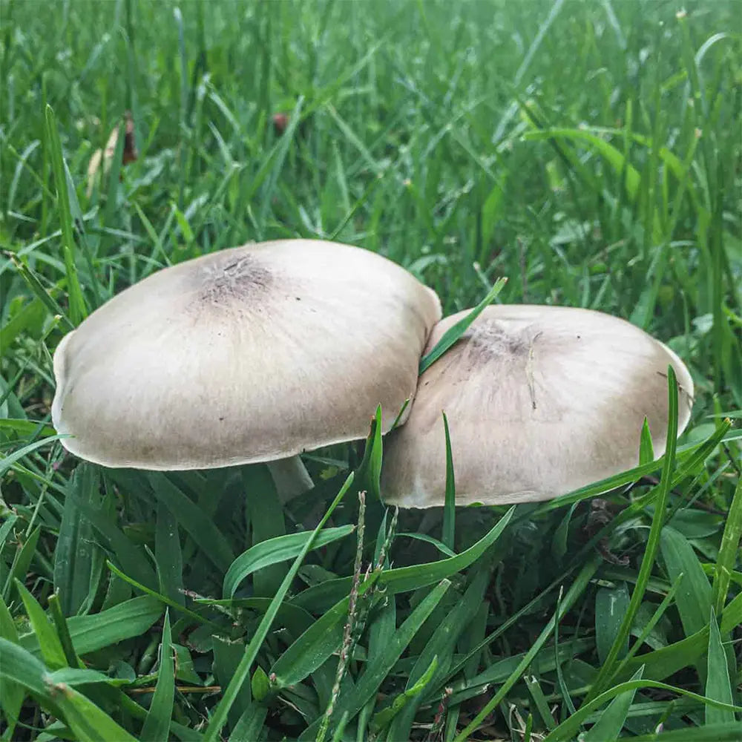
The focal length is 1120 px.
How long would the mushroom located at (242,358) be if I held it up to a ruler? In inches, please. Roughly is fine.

4 in, roughly.

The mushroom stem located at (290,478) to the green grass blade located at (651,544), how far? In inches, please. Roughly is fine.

Straight line: 4 in.

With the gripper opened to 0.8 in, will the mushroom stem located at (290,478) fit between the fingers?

yes

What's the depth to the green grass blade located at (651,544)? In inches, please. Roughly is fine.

I'd estimate 10 in.

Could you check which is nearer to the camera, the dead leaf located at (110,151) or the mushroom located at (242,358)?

I'd say the mushroom.

